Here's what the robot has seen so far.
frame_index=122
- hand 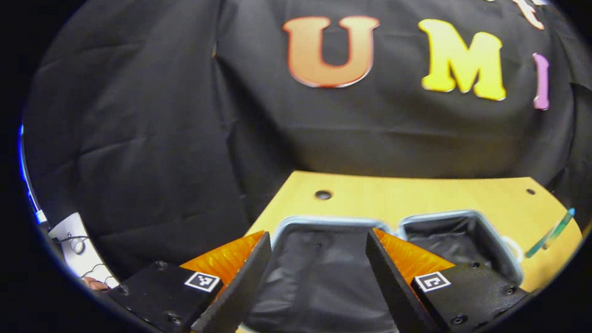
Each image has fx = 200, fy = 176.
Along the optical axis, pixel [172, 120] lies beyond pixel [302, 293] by 27.6 centimetres.
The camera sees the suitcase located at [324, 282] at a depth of 24.1 centimetres.
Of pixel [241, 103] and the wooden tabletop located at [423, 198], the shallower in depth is the wooden tabletop located at [423, 198].
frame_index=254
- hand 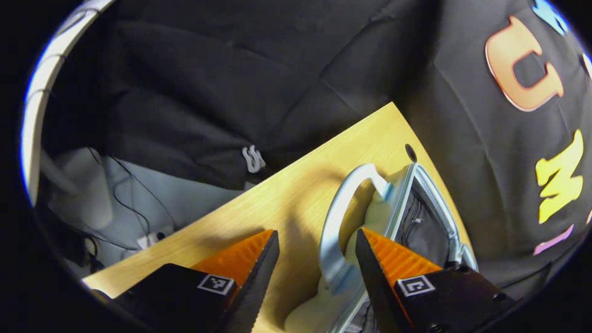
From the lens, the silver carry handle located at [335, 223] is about 13.3 centimetres away.
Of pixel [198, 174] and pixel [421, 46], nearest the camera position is pixel [421, 46].
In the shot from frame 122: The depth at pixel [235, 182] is 70.6 centimetres.
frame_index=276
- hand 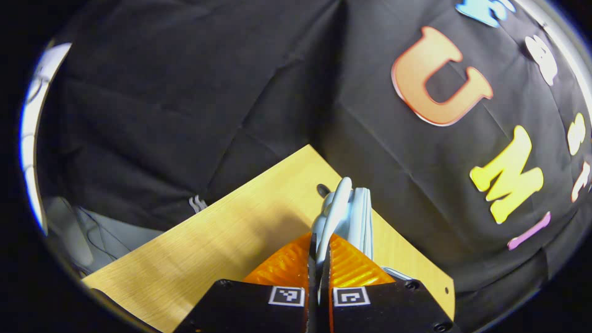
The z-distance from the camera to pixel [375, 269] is 8.6 centimetres.
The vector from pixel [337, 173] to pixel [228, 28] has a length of 54.1 centimetres.
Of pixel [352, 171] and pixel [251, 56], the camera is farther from pixel [352, 171].
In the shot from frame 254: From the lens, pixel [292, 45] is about 37.8 centimetres away.
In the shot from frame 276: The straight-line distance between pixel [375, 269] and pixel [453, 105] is 55.6 centimetres.
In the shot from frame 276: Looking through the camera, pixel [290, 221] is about 36.7 centimetres away.
